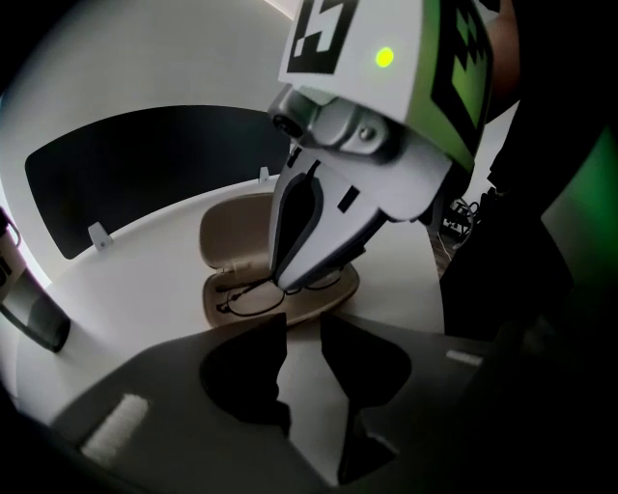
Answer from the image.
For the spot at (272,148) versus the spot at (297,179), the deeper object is the spot at (272,148).
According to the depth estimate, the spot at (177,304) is 13 centimeters from the camera.
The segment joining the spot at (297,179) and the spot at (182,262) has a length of 21 centimeters.
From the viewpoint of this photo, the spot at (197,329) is 12 centimeters away.
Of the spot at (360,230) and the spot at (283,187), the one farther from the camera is the spot at (283,187).
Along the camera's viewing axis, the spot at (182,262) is 18 centimeters out.
